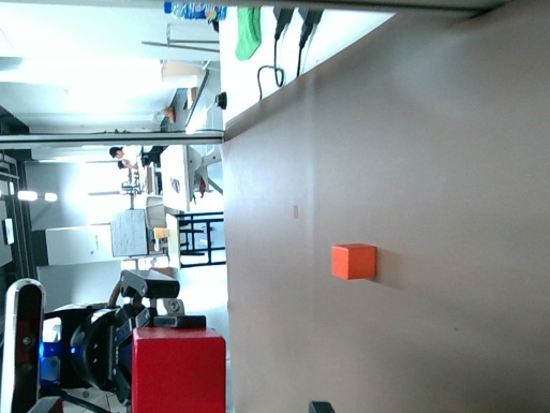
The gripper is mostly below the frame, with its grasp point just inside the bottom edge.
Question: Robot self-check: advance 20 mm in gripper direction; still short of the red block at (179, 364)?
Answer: yes

